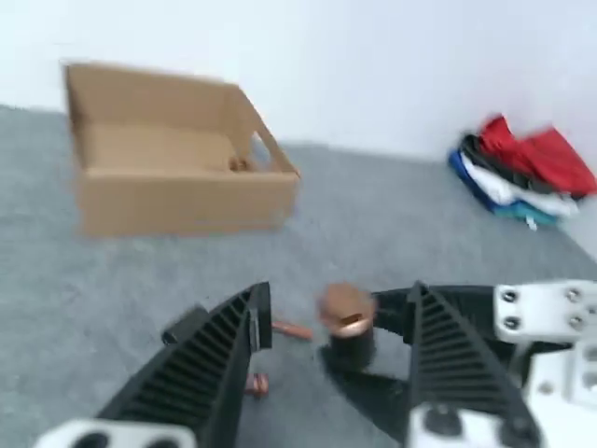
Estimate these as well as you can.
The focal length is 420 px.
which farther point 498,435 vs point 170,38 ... Point 170,38
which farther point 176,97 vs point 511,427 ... Point 176,97
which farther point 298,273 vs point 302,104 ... Point 302,104
